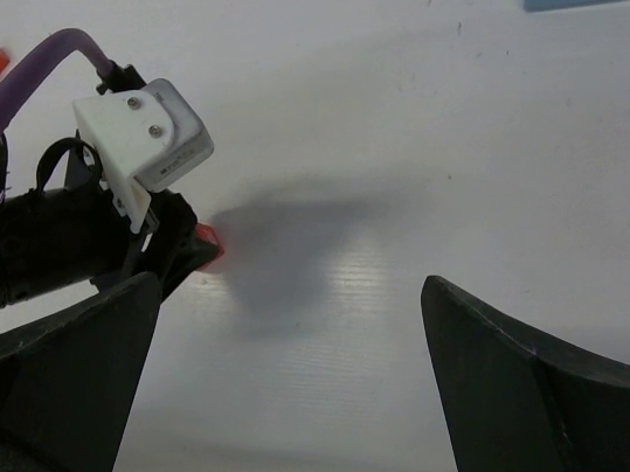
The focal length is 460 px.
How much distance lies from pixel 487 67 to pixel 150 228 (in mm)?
270

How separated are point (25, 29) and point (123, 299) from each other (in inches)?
21.70

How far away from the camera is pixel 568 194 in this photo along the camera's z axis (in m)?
0.314

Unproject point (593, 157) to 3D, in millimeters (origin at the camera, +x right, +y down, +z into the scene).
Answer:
(189, -54, 312)

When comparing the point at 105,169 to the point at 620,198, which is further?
the point at 620,198

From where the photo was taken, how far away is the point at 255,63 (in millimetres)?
410

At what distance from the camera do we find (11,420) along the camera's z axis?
7.6 cm

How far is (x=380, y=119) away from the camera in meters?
0.364

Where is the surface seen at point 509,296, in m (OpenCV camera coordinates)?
(0.133, 0.041, 0.316)

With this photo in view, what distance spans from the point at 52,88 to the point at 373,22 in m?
0.354

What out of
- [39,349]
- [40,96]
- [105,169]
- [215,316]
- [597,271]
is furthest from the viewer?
[40,96]

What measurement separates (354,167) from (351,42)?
110 mm

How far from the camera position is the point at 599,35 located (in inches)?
12.70

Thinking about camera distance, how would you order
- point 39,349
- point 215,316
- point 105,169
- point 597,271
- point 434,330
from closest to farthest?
1. point 39,349
2. point 434,330
3. point 105,169
4. point 597,271
5. point 215,316

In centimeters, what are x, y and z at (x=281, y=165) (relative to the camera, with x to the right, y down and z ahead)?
(-2.9, -6.0, 38.6)

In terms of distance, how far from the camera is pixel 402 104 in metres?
0.360

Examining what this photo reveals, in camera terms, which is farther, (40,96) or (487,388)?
(40,96)

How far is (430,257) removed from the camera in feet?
1.103

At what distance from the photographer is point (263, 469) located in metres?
0.352

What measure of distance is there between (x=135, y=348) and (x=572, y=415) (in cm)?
10.9

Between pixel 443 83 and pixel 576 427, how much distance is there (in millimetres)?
328

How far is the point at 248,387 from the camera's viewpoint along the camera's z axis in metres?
0.365
